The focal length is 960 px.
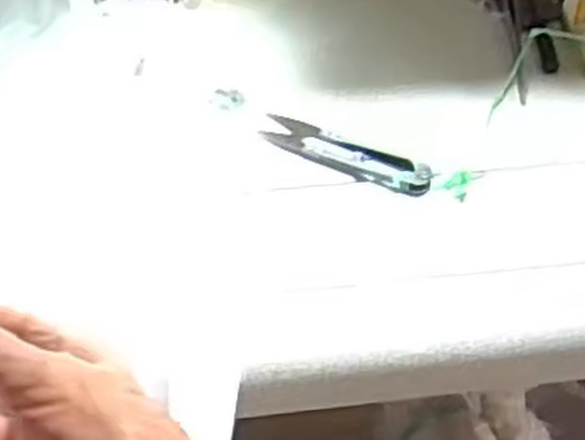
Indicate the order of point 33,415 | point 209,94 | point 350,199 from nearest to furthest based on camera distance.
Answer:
1. point 33,415
2. point 350,199
3. point 209,94

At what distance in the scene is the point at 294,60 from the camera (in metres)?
0.550

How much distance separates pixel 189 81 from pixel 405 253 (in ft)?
0.532

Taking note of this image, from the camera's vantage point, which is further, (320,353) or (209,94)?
(209,94)

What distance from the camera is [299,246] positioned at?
46.1cm

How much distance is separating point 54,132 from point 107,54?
6.7 centimetres

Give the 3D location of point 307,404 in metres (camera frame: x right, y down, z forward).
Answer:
(0.007, 0.081, 0.419)

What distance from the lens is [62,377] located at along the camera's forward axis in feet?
1.002

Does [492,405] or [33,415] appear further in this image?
[492,405]

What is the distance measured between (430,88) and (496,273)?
0.440ft

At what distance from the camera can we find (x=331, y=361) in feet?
1.388

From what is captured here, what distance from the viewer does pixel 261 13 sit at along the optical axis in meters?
0.578

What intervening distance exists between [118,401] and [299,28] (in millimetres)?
326

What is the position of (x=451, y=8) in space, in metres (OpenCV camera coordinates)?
(0.096, -0.127, 0.577)

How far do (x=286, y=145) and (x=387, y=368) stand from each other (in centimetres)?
13.5

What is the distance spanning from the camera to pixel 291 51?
0.556m

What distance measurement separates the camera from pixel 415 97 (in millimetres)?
528

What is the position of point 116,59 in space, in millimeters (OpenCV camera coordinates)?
(-95, -87, 528)

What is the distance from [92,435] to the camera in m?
0.290

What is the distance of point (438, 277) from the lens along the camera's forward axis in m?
0.443

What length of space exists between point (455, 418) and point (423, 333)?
0.565 feet

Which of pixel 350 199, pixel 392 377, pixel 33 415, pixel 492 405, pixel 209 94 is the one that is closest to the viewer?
pixel 33 415

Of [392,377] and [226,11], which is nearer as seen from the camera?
[392,377]
